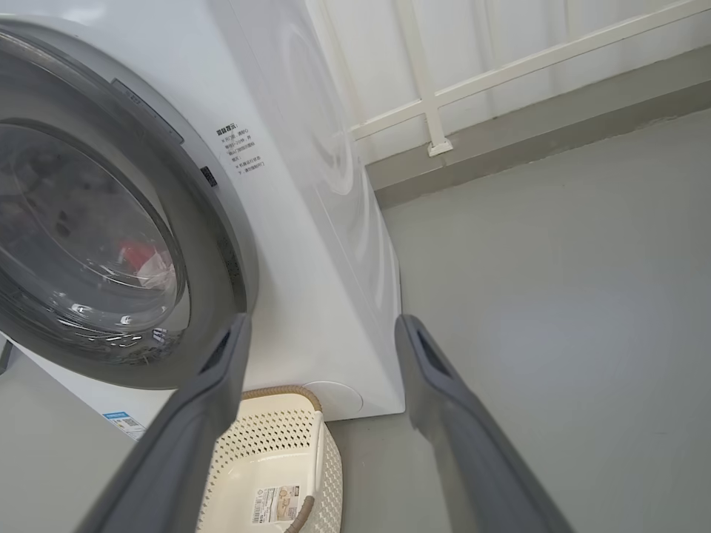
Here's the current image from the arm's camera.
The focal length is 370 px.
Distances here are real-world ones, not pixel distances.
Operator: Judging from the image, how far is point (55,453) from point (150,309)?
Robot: About 76.5 cm.
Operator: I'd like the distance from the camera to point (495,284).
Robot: About 79.6 cm.
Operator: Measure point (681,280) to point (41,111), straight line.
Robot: About 90.1 cm.
